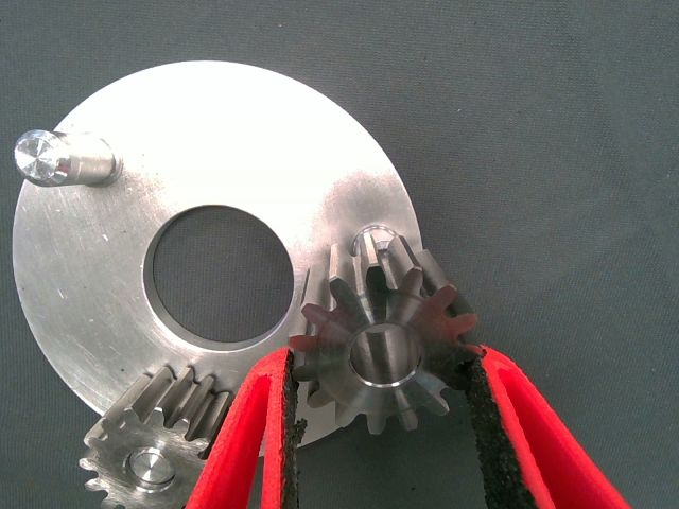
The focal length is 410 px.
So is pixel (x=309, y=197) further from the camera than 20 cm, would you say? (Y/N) N
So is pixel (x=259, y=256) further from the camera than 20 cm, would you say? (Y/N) N
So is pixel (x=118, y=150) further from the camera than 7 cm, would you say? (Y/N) Y
